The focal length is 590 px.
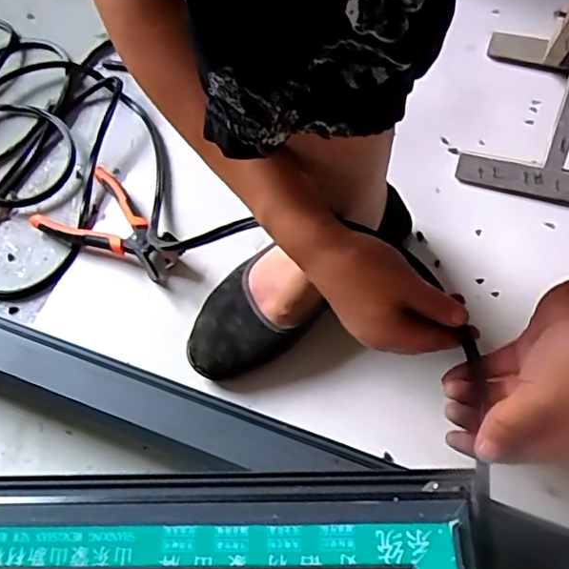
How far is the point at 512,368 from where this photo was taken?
409mm

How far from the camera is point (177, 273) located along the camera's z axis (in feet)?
1.936

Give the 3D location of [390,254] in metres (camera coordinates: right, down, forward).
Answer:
(0.072, -0.020, 0.400)

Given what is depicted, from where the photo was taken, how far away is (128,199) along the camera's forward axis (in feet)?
2.084

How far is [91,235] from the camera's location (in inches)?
24.51

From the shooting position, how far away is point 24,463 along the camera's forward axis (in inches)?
19.92

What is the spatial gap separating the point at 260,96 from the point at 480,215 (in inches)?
15.66

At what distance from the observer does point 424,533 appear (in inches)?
12.44

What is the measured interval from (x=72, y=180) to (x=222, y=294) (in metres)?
0.253

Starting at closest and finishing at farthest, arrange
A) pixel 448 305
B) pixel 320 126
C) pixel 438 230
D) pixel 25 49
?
pixel 320 126
pixel 448 305
pixel 438 230
pixel 25 49

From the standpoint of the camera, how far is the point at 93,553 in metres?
0.321

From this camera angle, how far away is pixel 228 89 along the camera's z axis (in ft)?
0.939

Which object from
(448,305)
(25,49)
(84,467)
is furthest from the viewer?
(25,49)

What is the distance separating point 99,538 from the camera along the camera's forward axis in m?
0.324

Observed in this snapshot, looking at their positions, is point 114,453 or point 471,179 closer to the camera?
point 114,453

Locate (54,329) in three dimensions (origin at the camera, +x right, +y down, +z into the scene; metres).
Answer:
(-0.241, 0.047, 0.613)

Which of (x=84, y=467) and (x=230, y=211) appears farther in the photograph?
(x=230, y=211)

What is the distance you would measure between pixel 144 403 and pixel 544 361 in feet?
1.196

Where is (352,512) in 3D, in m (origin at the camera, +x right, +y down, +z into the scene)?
(0.038, 0.127, 0.328)

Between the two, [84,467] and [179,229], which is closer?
[84,467]

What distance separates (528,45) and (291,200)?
515 millimetres

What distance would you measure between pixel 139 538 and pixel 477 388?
237mm

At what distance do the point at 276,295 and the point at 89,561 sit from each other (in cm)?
26.7
